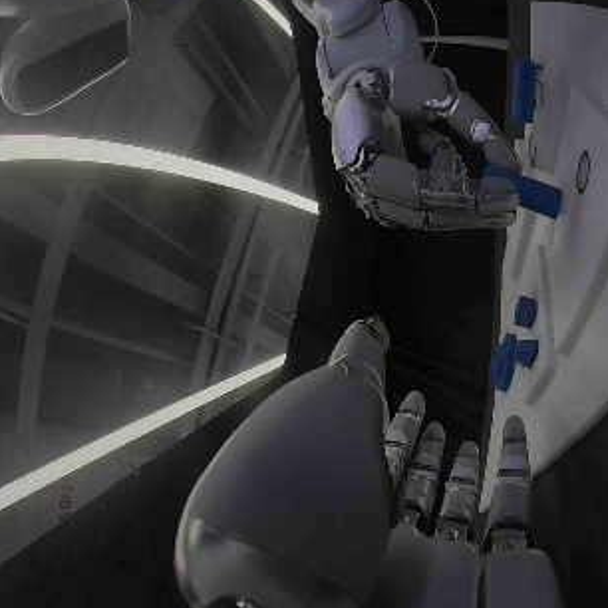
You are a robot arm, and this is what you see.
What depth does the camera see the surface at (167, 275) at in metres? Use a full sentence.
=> The surface at (167, 275) lies at roughly 2.24 m from the camera.
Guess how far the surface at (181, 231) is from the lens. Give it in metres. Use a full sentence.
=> The distance between the lens and the surface at (181, 231) is 2.31 m.
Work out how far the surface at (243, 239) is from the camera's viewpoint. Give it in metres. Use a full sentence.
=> The z-distance from the camera to the surface at (243, 239) is 2.60 m.
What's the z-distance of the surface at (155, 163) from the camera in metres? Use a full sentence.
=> Looking through the camera, the surface at (155, 163) is about 1.42 m away.
